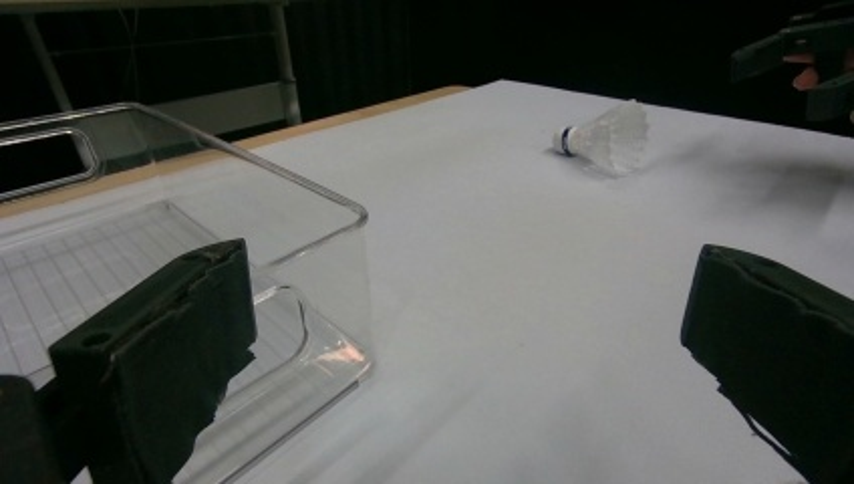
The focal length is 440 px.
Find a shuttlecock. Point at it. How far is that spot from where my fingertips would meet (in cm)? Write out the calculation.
Where the fingertips would meet: at (464, 271), depth ≈ 11.4 cm
Shuttlecock: at (609, 140), depth ≈ 38.0 cm
Forward = object depth - fingertip depth = 38.0 - 11.4 = 26.6 cm
Right of the fingertips ≈ 14.9 cm
Down from the fingertips ≈ -9.7 cm
Total distance = √(forward² + right² + down²) = √(26.6² + 14.9² + (-9.7)²) = 32.0 cm
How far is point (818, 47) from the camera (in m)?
0.33
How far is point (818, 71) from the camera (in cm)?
33.7
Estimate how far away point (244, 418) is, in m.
0.16
